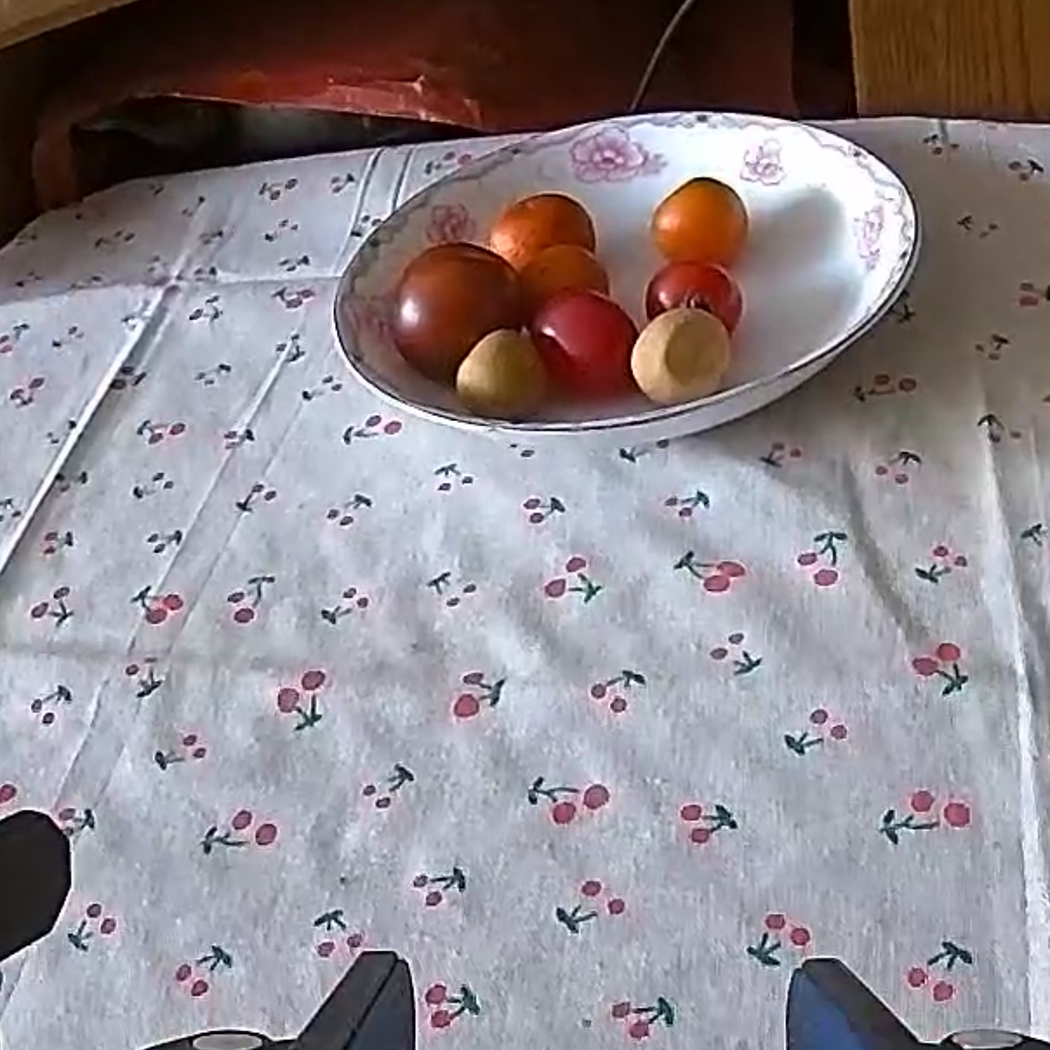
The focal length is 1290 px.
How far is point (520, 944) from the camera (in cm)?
27.1
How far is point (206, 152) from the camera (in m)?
0.546
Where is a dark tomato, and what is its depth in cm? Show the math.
Pixel: (454, 305)
Edge pixels: (396, 350), (503, 259)
Size in pixels = √((503 - 396)² + (350 - 259)²) = 140 px
Real size ≈ 4.2 cm
Depth = focal length · real size / size in pixels = 1290 · 4.2 / 140 = 38.7 cm
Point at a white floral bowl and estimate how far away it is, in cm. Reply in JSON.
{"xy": [842, 249], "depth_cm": 39.5}
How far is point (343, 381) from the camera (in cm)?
42.1
